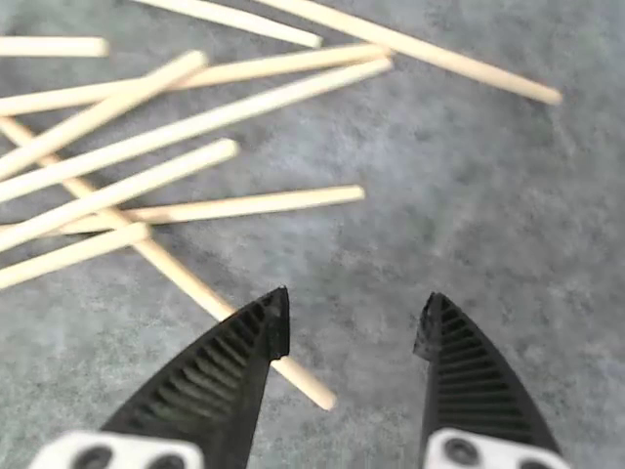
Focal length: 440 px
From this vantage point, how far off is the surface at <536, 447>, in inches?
3.1

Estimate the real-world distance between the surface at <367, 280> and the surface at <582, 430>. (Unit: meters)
0.089

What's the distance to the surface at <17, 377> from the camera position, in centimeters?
14.8

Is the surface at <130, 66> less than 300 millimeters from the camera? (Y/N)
Y

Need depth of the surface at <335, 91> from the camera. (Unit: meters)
0.156

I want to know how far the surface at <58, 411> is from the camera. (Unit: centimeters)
14.8

